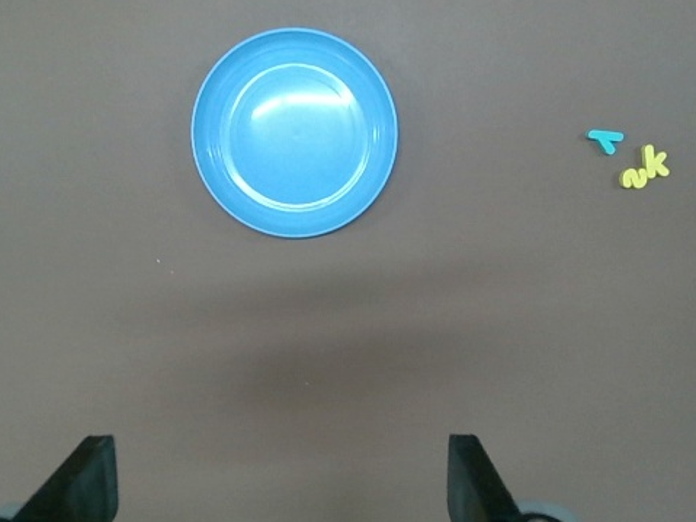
The estimated depth of the spot at (596, 418) from the camera is 619 millimetres.
The blue plate at (294, 133) appears at a camera distance of 547 millimetres.
From the look of it, the spot at (268, 159) is 549 millimetres from the camera.
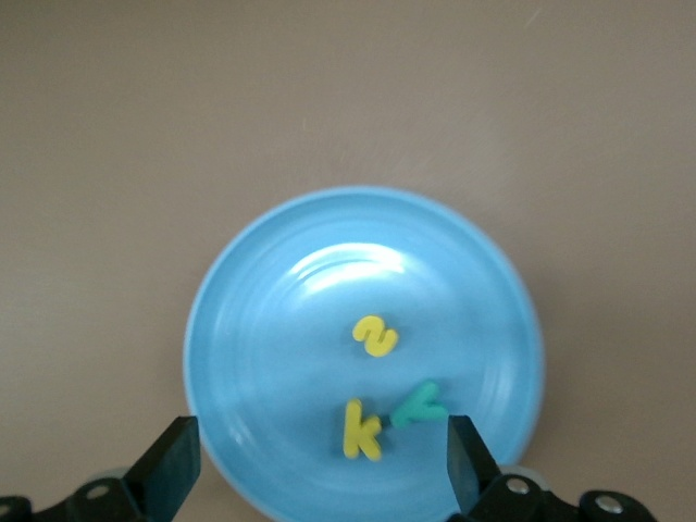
The estimated depth of the blue plate at (272, 314) from the camera is 256 millimetres.
The spot at (435, 207) appears at a camera distance of 235 millimetres.
From the look of it, the spot at (133, 327) is 269 millimetres from the camera.
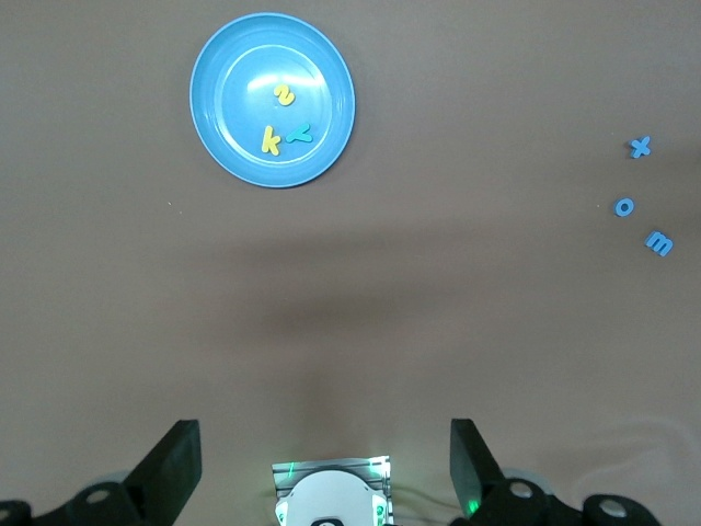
The estimated depth of the blue plate at (237, 109) from the camera is 522 millimetres.
The spot at (648, 506) appears at a camera distance of 753 millimetres.
From the look of it, the spot at (441, 91) is 534 millimetres from the camera.
